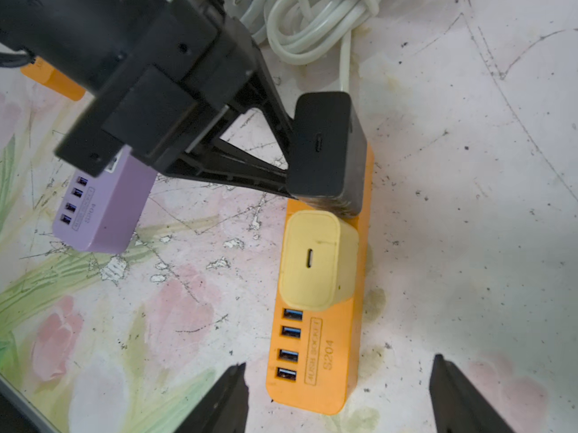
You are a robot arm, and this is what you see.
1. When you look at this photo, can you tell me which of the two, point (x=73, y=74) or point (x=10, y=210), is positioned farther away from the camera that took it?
point (x=10, y=210)
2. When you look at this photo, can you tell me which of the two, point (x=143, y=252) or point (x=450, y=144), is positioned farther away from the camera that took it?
point (x=143, y=252)
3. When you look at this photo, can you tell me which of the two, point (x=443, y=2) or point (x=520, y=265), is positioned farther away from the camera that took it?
point (x=443, y=2)
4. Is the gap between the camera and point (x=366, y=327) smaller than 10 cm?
no
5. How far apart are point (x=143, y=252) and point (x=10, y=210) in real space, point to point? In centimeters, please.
18.1 cm
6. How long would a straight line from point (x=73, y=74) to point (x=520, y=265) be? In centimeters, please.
23.1 cm
